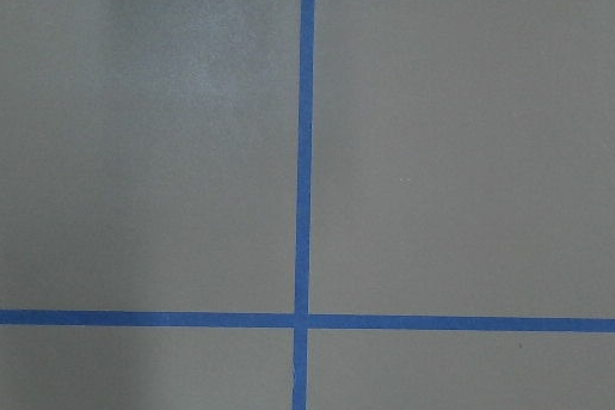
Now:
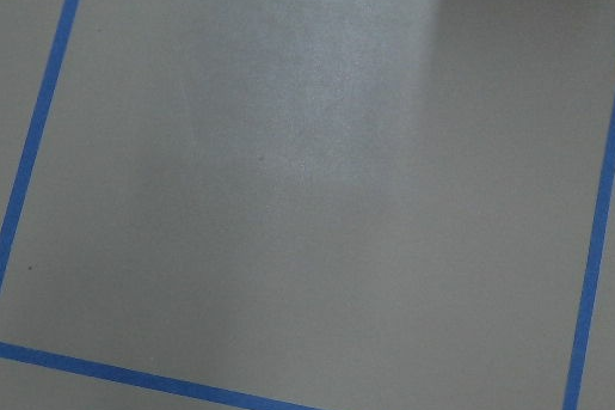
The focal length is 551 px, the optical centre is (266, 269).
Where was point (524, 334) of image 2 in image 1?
[247, 200]
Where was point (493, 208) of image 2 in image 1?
[196, 83]
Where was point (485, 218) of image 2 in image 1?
[189, 94]
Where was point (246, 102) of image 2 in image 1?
out of view
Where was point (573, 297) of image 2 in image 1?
[289, 157]
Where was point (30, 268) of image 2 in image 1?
out of view
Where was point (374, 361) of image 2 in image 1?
[100, 253]
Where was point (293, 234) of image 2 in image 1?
out of view
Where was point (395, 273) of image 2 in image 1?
[108, 163]
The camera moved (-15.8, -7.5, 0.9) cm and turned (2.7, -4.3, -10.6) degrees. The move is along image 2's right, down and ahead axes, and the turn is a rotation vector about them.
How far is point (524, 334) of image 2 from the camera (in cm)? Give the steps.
Match in image 1: (247, 200)
Lens distortion: small
With the camera's turn undone = (247, 200) rotated by (-2.7, 4.3, 10.6) degrees = (299, 228)
Disparity in x = 299 - 524 = -225 px
Pixels from centre = 299 - 266 = 33 px
Depth = (focal length * move right - pixels from centre * move ahead) / disparity = (551 * (-15.8) - 33 * 0.9) / (-225) = (-8705.8 - 29.7) / (-225) = -8735.5 / (-225) = 38.8 cm
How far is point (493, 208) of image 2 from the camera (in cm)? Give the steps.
Match in image 1: (196, 83)
Lens distortion: small
With the camera's turn undone = (196, 83) rotated by (-2.7, 4.3, 10.6) degrees = (270, 106)
Disparity in x = 270 - 493 = -223 px
Pixels from centre = 270 - 266 = 4 px
Depth = (focal length * move right - pixels from centre * move ahead) / disparity = (551 * (-15.8) - 4 * 0.9) / (-223) = (-8705.8 - 3.6) / (-223) = -8709.4 / (-223) = 39.1 cm
